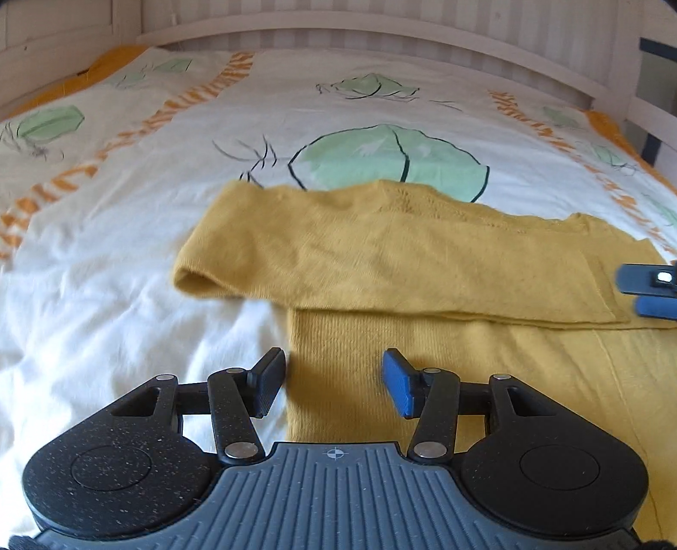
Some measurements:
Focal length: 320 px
- Can you tell how far the point at (306, 380) is from the camera? Roughly is fine. Answer in a sentence.
- In this image, the depth of the point at (306, 380) is roughly 143mm.
- how far away is the white duvet cover seen at (102, 288) from the camera in this shot
Roughly is fine. Answer in a sentence. (Use 'missing' if it's out of view.)
- From the lens, the white duvet cover seen at (102, 288) is about 174mm away.
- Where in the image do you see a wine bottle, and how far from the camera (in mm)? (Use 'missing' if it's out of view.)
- missing
